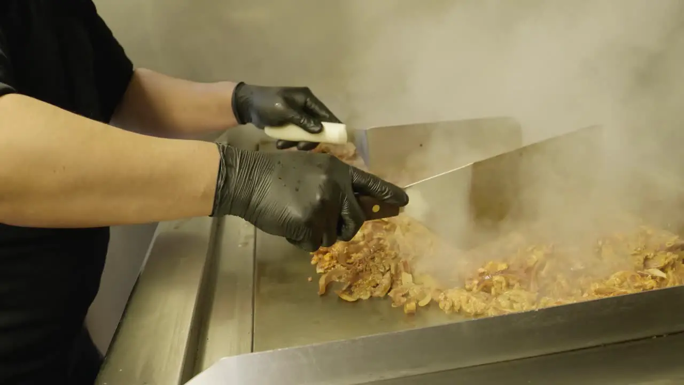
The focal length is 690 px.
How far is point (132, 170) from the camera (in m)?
0.616
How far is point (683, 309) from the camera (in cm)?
61.5
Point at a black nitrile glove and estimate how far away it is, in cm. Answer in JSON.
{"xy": [297, 194], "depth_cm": 68.6}
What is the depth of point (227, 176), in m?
0.670
